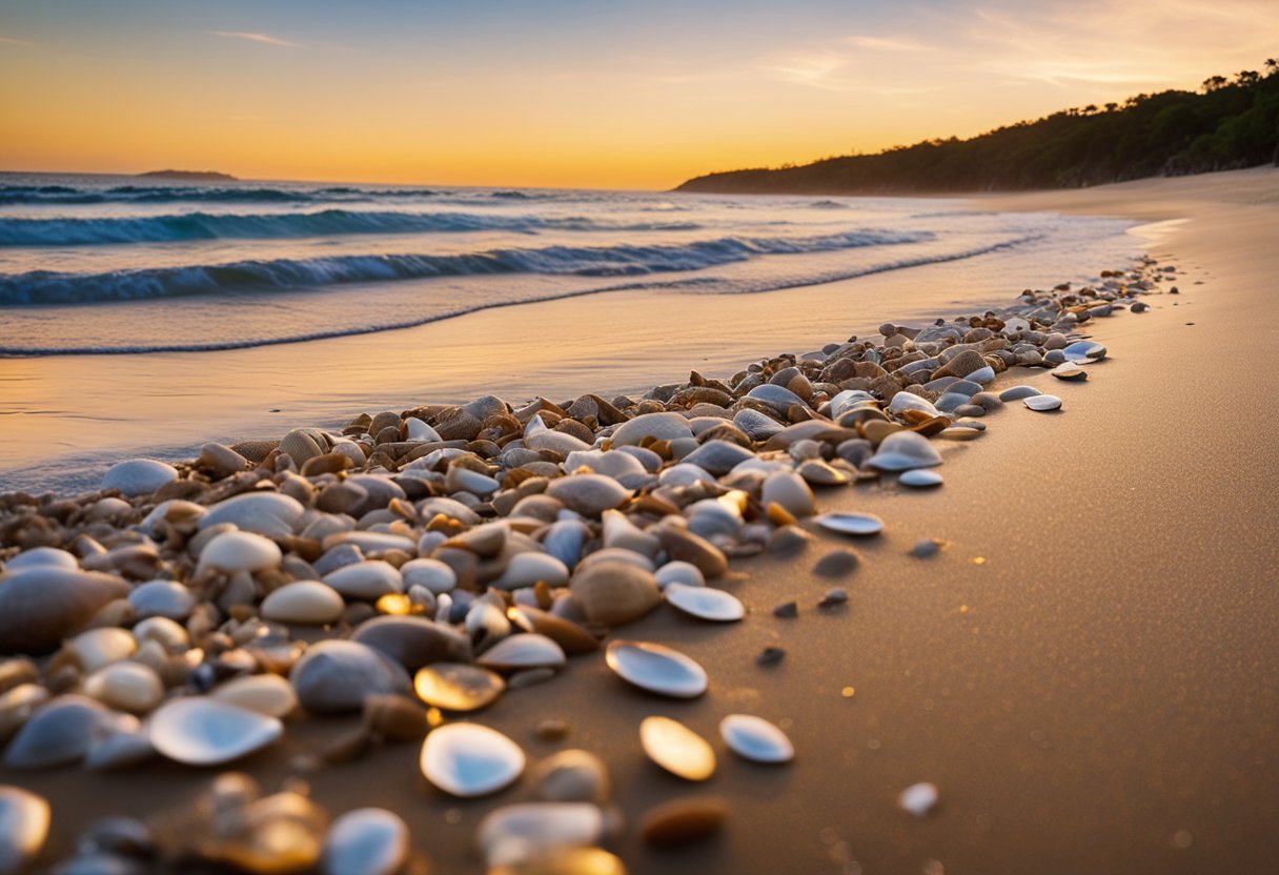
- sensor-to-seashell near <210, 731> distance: 474 millimeters.
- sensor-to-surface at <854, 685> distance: 542 millimeters.
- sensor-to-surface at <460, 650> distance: 557 millimeters.
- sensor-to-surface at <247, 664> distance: 529 millimeters.
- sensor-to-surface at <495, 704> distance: 528 millimeters.
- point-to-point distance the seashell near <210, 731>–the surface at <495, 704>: 119 millimeters.
